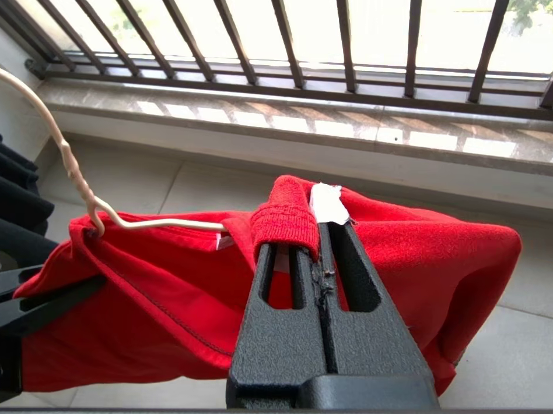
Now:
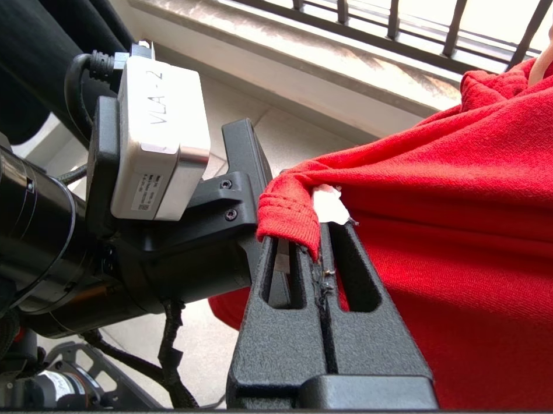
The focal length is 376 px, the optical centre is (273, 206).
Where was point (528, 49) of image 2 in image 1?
[352, 69]
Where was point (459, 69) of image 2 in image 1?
[312, 96]
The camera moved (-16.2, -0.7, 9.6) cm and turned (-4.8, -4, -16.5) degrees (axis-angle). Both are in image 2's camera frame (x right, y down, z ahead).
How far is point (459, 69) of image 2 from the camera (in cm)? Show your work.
In image 1: (312, 96)
Lens distortion: small
Without the rotation = (312, 96) rotated by (4.8, 4, 16.5) degrees = (375, 80)
Shift in x = 375 − 459 = -84 px
Pixels from centre = 375 − 273 = 102 px
Depth = (focal length × move right − pixels from centre × move ahead) ÷ shift = (376 × (-16.2) − 102 × 9.6) ÷ (-84) = (-6091.2 − 979.2) ÷ (-84) = -7070.4 ÷ (-84) = 84.2 cm
